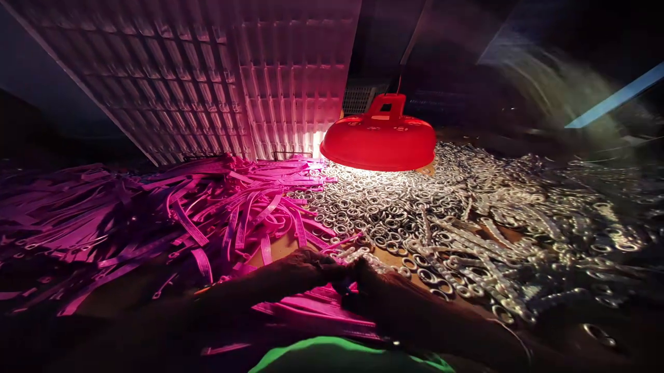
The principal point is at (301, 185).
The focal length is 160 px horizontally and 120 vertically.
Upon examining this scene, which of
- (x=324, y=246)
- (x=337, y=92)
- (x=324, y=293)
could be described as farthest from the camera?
(x=337, y=92)

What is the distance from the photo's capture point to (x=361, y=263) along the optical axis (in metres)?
0.203

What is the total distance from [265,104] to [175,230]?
521 millimetres

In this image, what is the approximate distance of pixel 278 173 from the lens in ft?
1.865

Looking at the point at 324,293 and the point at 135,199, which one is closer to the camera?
the point at 324,293

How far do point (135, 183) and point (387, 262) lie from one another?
746mm

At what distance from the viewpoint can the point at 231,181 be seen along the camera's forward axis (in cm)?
52.2

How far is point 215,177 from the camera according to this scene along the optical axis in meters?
0.585

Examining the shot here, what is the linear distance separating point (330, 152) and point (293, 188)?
0.726 ft

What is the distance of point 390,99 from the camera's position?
321 mm

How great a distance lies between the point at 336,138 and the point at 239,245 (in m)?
0.387

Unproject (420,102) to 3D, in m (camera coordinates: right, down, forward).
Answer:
(1.487, -1.385, 2.020)

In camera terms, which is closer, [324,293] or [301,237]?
[324,293]

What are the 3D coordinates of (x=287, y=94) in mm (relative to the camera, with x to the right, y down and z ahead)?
(-42, -335, 444)

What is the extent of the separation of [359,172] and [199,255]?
519 mm

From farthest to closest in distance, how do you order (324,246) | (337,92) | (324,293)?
1. (337,92)
2. (324,246)
3. (324,293)

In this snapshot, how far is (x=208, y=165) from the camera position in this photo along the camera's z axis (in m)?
0.585

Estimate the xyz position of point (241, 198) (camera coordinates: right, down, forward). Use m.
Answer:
(-0.171, 0.047, 0.451)

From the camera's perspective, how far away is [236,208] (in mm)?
434

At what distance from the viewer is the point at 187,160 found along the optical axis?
1.991ft

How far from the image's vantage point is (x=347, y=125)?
358 mm

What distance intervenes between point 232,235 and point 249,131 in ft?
1.387

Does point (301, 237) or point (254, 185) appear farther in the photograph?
point (254, 185)
